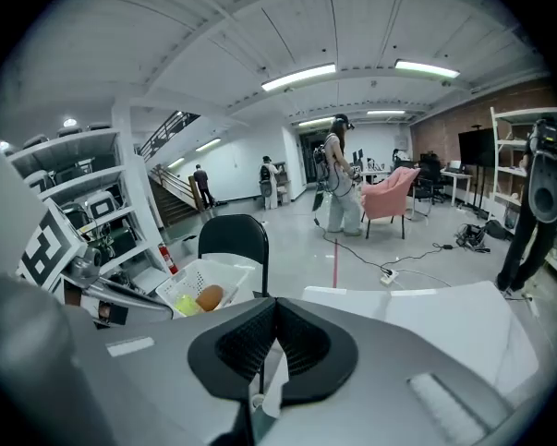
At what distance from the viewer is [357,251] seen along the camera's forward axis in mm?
1433

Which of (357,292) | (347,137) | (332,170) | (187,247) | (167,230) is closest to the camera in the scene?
(357,292)

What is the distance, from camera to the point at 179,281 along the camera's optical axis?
528mm

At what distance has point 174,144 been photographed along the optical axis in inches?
155.92

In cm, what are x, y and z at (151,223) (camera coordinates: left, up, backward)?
(167.1, 0.6, -147.0)

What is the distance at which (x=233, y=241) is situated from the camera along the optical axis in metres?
0.62

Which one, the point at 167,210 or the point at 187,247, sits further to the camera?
the point at 167,210

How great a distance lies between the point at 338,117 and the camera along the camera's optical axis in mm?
1410

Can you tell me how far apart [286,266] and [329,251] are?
0.53m

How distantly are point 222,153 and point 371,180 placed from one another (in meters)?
5.06

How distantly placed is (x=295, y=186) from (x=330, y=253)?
341.4 cm

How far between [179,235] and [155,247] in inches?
68.70

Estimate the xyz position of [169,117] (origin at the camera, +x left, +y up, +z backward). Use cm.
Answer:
(343.6, 339.8, -317.2)

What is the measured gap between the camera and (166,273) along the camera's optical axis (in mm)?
1353

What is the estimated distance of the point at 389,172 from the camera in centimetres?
245.3

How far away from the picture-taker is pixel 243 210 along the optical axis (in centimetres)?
392.3

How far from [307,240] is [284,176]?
2814 millimetres

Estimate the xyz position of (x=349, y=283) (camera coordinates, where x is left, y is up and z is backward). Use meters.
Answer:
(-0.601, -0.509, -1.043)

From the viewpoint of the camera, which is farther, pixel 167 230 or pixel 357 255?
pixel 167 230

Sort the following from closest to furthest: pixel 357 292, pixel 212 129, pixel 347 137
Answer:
1. pixel 357 292
2. pixel 212 129
3. pixel 347 137

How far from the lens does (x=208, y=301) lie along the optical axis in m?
0.46

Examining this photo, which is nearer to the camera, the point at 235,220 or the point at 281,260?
the point at 235,220

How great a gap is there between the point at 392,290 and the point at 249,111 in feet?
15.26
